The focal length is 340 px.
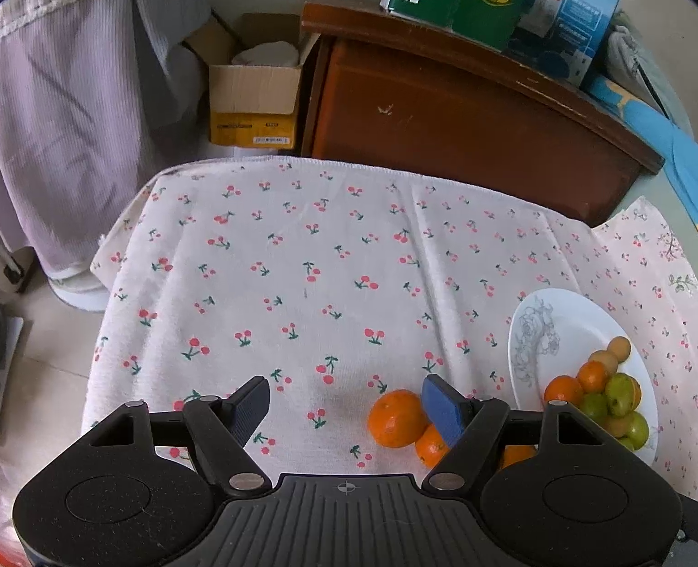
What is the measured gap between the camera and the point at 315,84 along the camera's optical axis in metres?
0.289

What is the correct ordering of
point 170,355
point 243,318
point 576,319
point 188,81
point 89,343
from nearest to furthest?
point 170,355
point 243,318
point 576,319
point 188,81
point 89,343

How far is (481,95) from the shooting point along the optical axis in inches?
11.13

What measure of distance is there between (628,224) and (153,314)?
0.557 metres

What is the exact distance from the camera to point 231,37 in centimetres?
50.6

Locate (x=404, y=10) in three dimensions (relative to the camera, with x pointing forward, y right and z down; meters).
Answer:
(0.221, 0.047, -0.235)

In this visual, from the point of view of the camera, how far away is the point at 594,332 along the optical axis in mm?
269

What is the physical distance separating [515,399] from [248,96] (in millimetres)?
452

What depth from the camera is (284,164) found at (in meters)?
0.315

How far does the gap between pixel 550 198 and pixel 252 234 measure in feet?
1.216

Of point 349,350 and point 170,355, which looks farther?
point 349,350

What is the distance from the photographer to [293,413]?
0.180 m

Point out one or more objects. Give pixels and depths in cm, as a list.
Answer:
- tablecloth [302, 267]: 24.9 cm

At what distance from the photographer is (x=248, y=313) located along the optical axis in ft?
0.702

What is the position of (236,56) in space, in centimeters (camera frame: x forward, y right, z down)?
(49.2, -20.1, -41.4)

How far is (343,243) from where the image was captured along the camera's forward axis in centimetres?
27.3

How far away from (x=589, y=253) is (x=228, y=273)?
42.6 cm

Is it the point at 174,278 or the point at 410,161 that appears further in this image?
the point at 410,161
